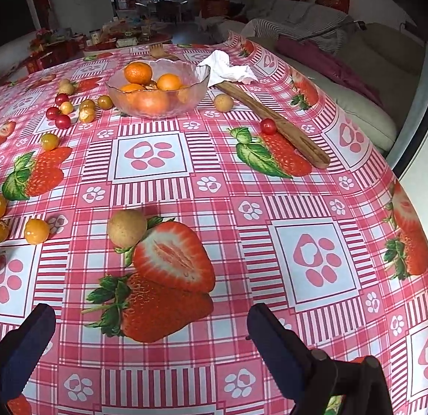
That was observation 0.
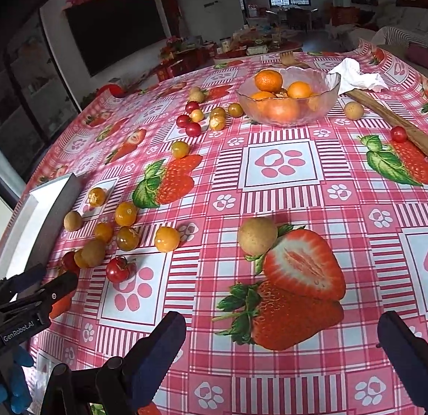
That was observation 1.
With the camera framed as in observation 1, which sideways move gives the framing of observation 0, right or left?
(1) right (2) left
(1) right
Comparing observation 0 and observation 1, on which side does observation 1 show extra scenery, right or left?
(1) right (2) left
(2) left
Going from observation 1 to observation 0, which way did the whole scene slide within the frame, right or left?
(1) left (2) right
(1) left
